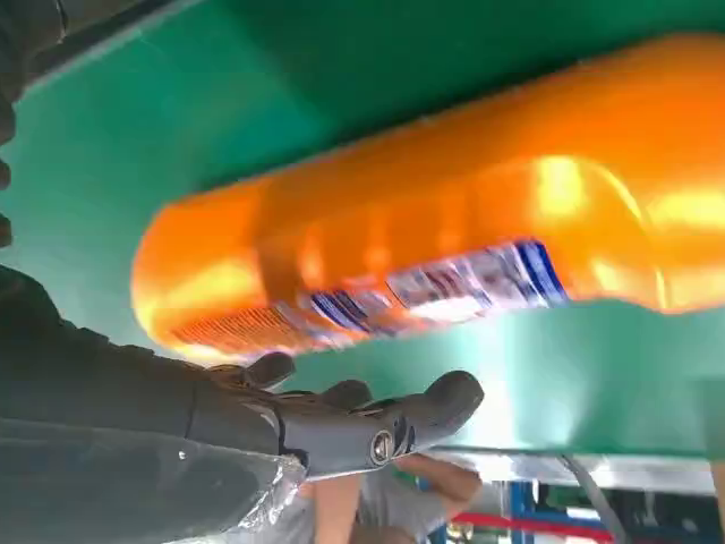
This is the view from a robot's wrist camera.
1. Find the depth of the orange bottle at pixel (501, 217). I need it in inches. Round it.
6
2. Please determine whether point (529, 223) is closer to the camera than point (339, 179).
yes
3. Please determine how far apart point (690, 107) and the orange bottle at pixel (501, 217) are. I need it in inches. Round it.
2
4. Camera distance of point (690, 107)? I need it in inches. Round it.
5
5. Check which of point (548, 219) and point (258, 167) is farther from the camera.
point (258, 167)
